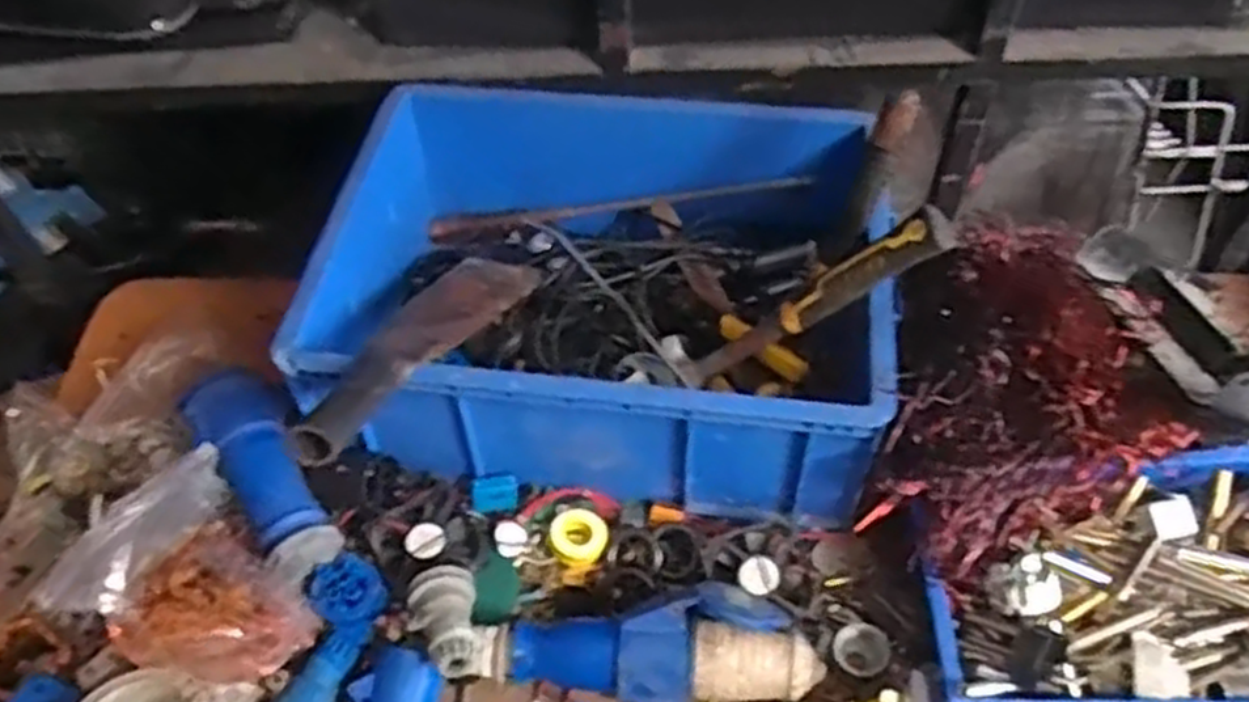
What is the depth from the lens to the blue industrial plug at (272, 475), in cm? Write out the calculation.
Edge pixels: (213, 374), (330, 561)
Actual size across the line of sight ≈ 18.0 cm
Size in the image = sqrt((330 - 213)^2 + (561 - 374)^2) = 221 px
Focal length ≈ 1000 px
Distance = focal length * actual size / size in the image = 1000 * 18.0 / 221 = 81.4 cm
